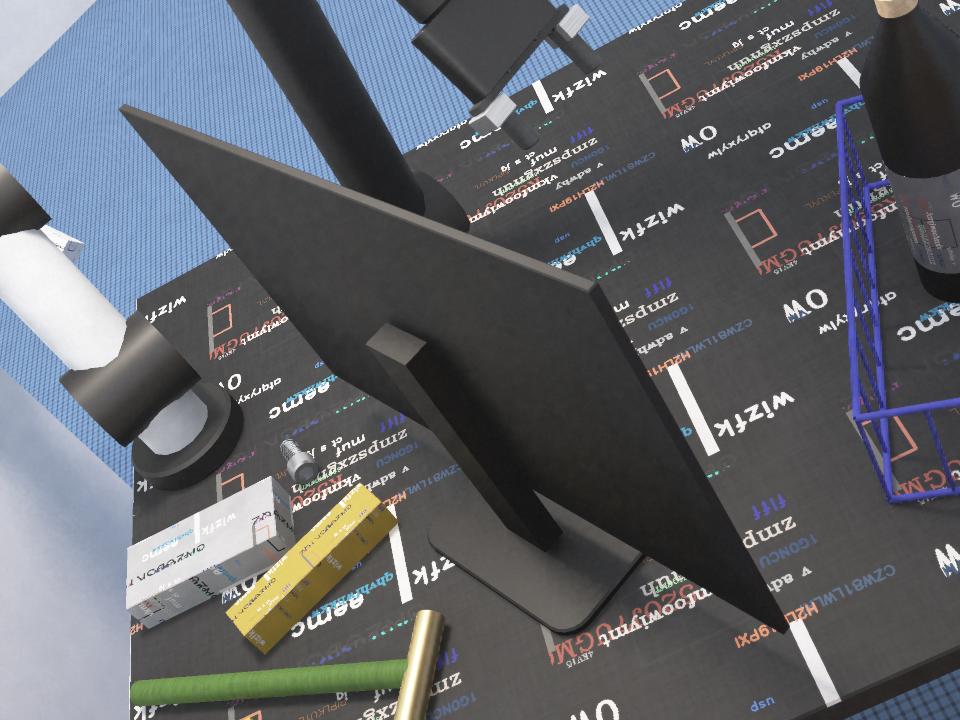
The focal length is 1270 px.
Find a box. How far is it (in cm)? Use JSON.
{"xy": [312, 568], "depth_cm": 123.5}
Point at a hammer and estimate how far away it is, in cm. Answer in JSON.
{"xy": [316, 678], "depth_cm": 116.0}
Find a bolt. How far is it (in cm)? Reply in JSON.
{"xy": [299, 462], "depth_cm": 135.7}
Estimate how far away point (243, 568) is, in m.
1.307
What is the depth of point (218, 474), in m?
1.456
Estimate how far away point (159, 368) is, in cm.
139.0
